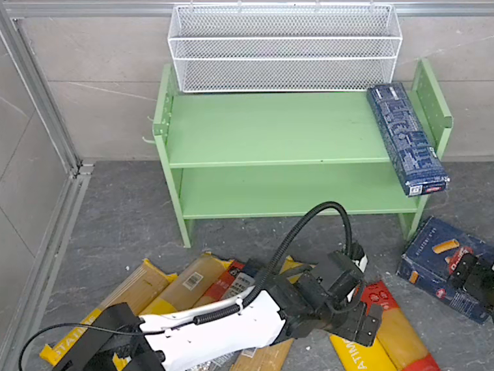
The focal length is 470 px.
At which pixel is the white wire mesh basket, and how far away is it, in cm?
(278, 53), 101.9 cm
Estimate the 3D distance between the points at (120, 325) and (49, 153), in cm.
87.0
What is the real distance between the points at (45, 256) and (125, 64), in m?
0.481
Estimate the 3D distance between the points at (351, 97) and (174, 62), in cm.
35.3
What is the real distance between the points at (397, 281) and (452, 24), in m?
0.550
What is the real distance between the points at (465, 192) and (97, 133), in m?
0.923
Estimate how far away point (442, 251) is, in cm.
98.7
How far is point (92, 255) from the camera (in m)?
1.054
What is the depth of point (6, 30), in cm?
94.2
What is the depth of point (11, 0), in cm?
92.8
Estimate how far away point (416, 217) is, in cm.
99.8
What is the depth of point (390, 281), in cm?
100.8
